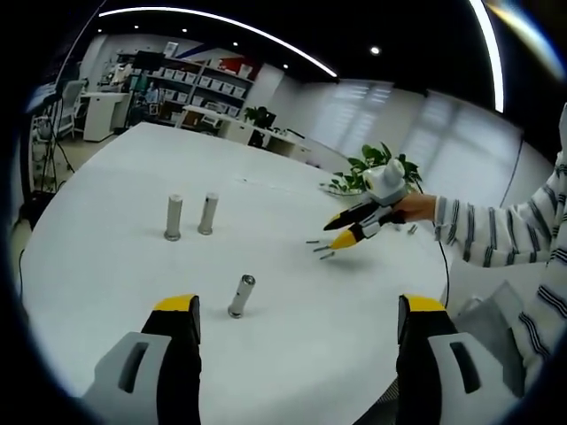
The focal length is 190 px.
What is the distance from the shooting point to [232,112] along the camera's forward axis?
416.2 cm

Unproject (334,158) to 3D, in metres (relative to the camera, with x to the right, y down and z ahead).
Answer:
(0.721, -1.105, 3.419)

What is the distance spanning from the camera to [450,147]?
5.826 feet

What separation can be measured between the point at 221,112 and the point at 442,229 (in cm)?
508.4

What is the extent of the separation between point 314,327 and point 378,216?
220 mm

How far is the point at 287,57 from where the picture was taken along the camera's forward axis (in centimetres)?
373.9

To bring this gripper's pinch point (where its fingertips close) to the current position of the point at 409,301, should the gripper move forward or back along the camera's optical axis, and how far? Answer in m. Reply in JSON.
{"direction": "back", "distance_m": 0.028}

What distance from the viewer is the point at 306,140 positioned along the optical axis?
162.04 inches

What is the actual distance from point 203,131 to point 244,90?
1.55 m

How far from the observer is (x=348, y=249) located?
1.498 feet

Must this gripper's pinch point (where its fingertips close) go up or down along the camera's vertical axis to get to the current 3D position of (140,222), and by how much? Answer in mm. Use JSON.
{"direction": "up", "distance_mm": 50}

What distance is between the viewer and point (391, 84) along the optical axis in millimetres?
2501

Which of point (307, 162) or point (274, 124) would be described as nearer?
point (307, 162)

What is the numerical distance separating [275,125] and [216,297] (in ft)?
18.75

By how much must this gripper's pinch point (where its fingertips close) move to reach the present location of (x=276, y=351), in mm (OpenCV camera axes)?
(-25, 86, 49)

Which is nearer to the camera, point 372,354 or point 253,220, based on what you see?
point 372,354

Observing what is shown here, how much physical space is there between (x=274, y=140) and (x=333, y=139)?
1231 millimetres

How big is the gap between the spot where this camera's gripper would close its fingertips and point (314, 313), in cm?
14.3

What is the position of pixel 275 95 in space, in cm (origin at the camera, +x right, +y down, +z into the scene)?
(-59.0, -348.2, 454.5)

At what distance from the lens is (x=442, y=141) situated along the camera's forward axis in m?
1.87

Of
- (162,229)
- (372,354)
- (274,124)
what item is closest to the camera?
(372,354)

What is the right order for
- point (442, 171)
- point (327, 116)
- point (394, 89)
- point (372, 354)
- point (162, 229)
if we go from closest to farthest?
point (372, 354)
point (162, 229)
point (442, 171)
point (394, 89)
point (327, 116)

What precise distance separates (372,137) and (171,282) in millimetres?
3319

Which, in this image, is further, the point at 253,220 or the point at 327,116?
the point at 327,116

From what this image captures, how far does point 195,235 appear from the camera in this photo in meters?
0.26

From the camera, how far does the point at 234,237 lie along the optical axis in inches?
11.84

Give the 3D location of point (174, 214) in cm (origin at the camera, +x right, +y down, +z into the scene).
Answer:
(-16.2, -0.3, 21.2)
